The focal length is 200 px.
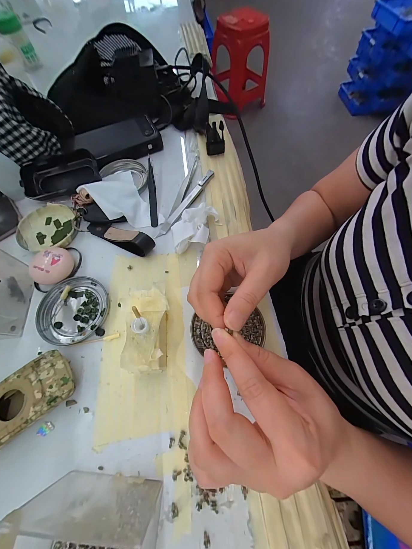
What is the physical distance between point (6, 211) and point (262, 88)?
207.3cm

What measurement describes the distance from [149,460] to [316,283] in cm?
29.2

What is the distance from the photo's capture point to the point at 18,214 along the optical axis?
0.290 m

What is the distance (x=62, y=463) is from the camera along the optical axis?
179 mm

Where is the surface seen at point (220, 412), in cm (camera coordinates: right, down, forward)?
(0.8, 7.7, 11.1)

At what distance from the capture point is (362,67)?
5.159ft

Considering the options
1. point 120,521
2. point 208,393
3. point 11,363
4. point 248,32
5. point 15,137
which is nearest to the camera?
point 208,393

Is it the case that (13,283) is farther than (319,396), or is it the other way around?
(13,283)

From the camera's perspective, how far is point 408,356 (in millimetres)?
160

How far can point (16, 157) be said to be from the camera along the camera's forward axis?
0.291 m

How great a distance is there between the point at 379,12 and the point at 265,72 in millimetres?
711

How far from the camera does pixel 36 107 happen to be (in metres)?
0.309

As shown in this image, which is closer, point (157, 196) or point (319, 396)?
point (319, 396)

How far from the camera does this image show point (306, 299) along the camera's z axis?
1.000 feet

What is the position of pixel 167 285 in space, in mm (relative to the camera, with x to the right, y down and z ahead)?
(-47, 13, 245)

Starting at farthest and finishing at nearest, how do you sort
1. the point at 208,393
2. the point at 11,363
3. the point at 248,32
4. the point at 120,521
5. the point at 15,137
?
the point at 248,32 > the point at 15,137 > the point at 11,363 > the point at 120,521 > the point at 208,393

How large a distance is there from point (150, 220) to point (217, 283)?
0.178 m

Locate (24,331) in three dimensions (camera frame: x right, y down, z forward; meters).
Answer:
(-0.210, 0.066, 0.229)

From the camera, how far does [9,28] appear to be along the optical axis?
42.2cm

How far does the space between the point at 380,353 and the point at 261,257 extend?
0.139 meters

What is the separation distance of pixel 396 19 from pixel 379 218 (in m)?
2.029

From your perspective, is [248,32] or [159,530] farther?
[248,32]

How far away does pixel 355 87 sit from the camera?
1705 millimetres
